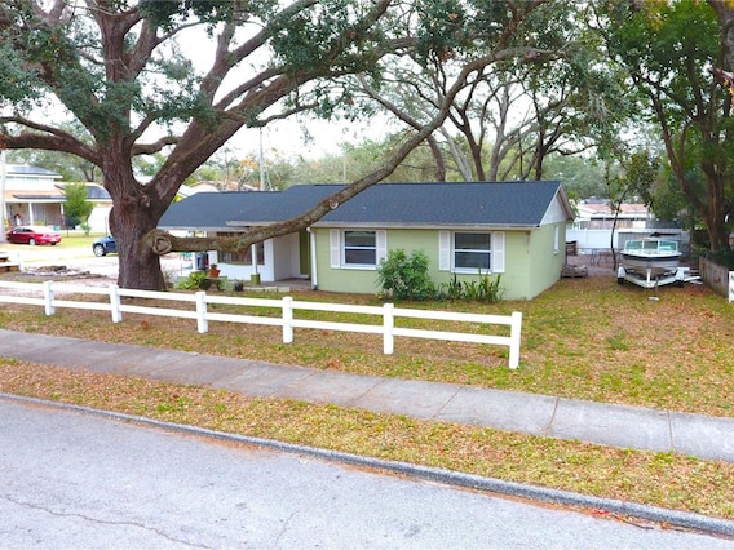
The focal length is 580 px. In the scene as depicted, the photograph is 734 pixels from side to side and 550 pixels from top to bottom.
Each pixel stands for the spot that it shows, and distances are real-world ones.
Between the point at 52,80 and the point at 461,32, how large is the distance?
9.01 m

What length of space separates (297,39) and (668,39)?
40.8 ft

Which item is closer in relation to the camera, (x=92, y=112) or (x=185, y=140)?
(x=92, y=112)

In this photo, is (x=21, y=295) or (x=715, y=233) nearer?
(x=21, y=295)

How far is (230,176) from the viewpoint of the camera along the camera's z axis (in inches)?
2831

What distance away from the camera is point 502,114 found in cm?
2902

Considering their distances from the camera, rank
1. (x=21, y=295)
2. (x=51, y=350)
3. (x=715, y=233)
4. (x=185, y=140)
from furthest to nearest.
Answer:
(x=715, y=233)
(x=21, y=295)
(x=185, y=140)
(x=51, y=350)

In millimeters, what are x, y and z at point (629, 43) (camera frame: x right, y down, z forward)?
(8566, -7556, 18969)

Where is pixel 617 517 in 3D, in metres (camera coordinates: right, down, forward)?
(2.15, 2.09, 5.01)

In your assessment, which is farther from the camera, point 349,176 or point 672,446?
point 349,176

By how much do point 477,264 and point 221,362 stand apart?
9.98 metres

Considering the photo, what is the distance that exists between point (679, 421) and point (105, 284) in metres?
18.8

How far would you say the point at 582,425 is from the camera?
6.92 meters

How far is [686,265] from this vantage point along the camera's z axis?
88.9 ft

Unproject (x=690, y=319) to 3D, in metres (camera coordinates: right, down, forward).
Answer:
(7.92, 1.09, 14.25)

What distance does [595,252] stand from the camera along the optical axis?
113ft

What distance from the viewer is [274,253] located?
70.4ft

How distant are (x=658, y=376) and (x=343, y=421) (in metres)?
5.35

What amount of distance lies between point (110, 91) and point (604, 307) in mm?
13416

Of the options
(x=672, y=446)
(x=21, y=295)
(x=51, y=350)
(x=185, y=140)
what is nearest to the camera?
(x=672, y=446)

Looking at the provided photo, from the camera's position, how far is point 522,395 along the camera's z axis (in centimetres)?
804

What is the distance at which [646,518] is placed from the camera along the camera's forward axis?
497cm

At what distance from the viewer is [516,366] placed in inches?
372
